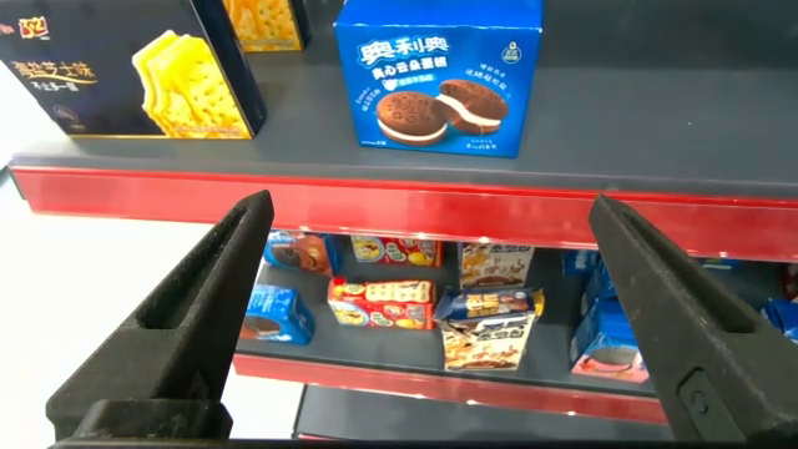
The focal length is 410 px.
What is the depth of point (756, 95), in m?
0.29
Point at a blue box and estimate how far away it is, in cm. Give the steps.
Pixel: (439, 56)
Edge pixels: (346, 78), (531, 78)
Size in the image = 531 - 346 = 185 px
Actual size: about 10.7 cm
Distance = focal length * actual size / size in the image = 410 * 10.7 / 185 = 23.7 cm
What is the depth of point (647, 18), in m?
0.36
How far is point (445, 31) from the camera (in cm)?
21.3
